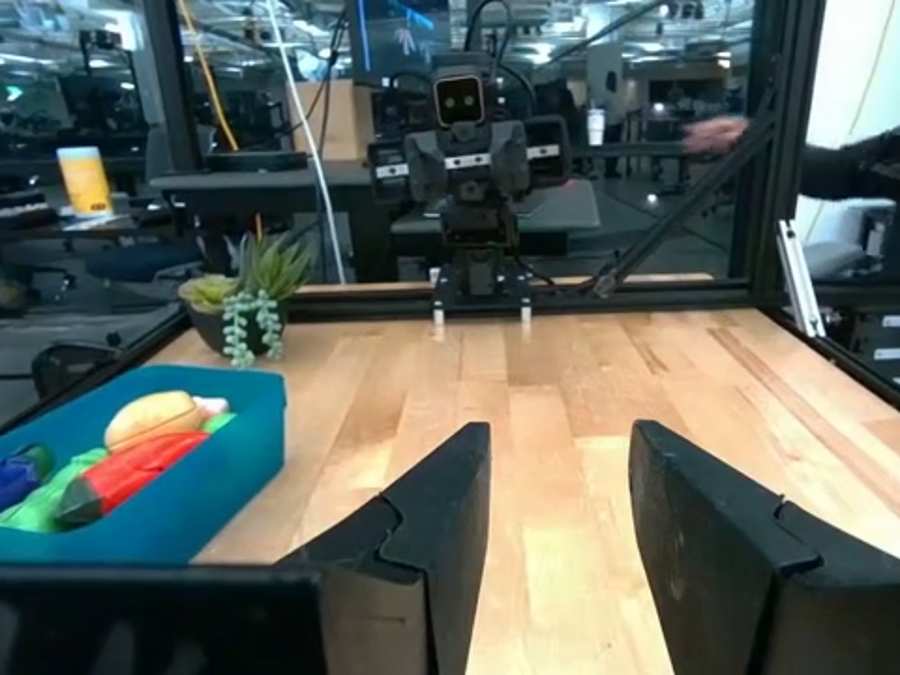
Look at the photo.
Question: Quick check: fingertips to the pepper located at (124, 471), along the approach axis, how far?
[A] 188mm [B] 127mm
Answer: A

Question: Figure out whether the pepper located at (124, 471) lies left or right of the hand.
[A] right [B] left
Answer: B

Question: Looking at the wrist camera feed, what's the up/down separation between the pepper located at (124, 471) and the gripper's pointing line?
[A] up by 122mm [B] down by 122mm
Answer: B

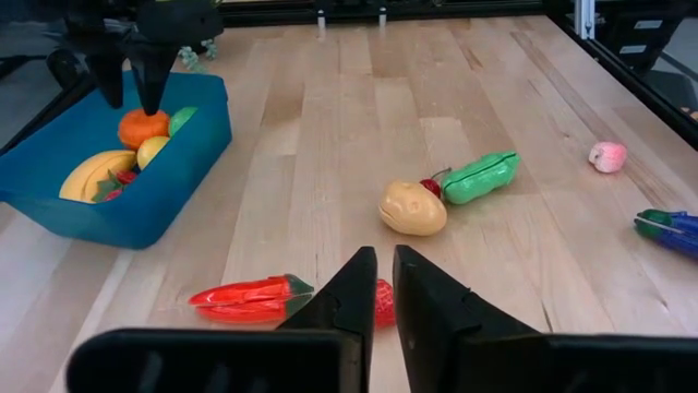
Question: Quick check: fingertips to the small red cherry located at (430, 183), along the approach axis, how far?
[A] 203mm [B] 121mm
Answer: A

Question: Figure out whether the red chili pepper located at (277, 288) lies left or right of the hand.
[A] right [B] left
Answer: B

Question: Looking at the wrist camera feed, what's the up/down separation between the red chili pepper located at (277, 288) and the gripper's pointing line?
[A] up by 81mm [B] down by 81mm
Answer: B

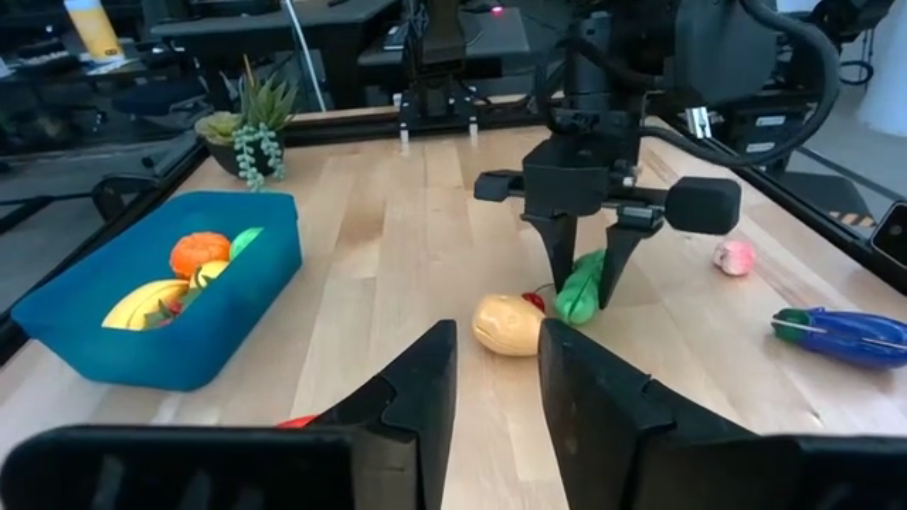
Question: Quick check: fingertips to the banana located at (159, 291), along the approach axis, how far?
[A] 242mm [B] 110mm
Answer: A

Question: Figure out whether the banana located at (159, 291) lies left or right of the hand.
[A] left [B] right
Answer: A

